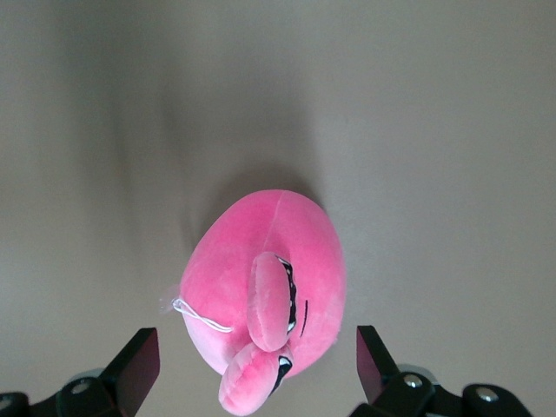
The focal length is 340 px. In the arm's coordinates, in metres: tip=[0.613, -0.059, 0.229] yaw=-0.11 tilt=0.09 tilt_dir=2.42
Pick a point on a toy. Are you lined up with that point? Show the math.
Toy: at (261, 301)
Going straight down, the gripper lands at: (267, 300)
Gap right in the picture ≈ -0.004 m
Gap up in the picture ≈ 0.000 m
Picture right, in the arm's axes = (cos(yaw), sin(yaw)) = (cos(-0.11), sin(-0.11)) = (0.994, -0.110)
Picture up, in the arm's axes = (-sin(yaw), cos(yaw)) = (0.110, 0.994)
Move = gap right · picture right + gap up · picture up = -0.004 · (0.994, -0.110) + 0.000 · (0.110, 0.994) = (-0.004, 0.000) m
New position = tip + move = (0.613, -0.059) + (-0.004, 0.000) = (0.609, -0.059) m
Distance to move = √((-0.004)² + 0.000²) = 0.004 m
Lined up (within 0.02 m)? 0.004 < 0.02, so yes
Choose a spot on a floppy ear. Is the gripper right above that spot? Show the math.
Floppy ear: at (255, 371)
Going straight down, the gripper lands at: (267, 300)
Gap right in the picture ≈ -0.010 m
Gap up in the picture ≈ -0.051 m
Picture right, in the arm's axes = (cos(yaw), sin(yaw)) = (cos(-0.11), sin(-0.11)) = (0.994, -0.110)
Picture up, in the arm's axes = (-sin(yaw), cos(yaw)) = (0.110, 0.994)
Move = gap right · picture right + gap up · picture up = -0.010 · (0.994, -0.110) + (-0.051) · (0.110, 0.994) = (-0.016, -0.050) m
New position = tip + move = (0.613, -0.059) + (-0.016, -0.050) = (0.597, -0.109) m
Distance to move = √((-0.016)² + (-0.050)²) = 0.052 m
Lined up (within 0.02 m)? 0.052 ≥ 0.02, so no
